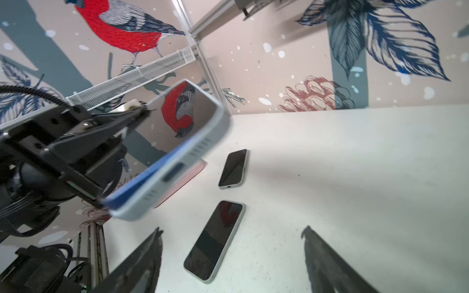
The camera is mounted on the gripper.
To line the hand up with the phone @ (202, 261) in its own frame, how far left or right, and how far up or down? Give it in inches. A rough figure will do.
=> 2 in left and 9 in down
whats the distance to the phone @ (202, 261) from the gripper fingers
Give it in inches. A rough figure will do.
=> 10 in
